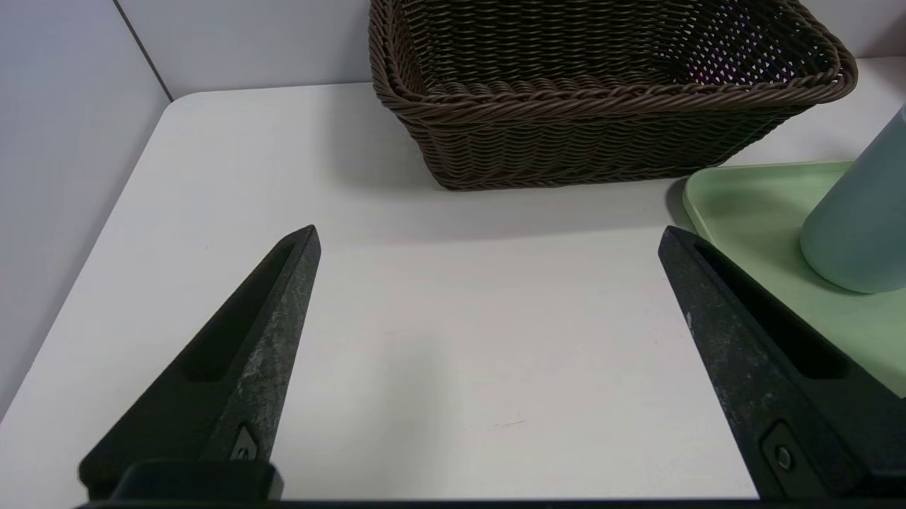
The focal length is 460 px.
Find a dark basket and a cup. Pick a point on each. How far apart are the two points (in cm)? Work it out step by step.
Dark basket: at (565, 141), depth ≈ 29.4 cm
Cup: at (861, 225), depth ≈ 25.7 cm
Offset in the image plane ≈ 16.9 cm
Depth offset = 29.4 − 25.7 = 3.7 cm
Distance = √(offset in the image plane² + depth offset²) = √(16.9² + 3.7²) = 17.3 cm
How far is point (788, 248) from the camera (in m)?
0.306
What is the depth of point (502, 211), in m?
0.334
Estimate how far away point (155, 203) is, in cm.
34.6
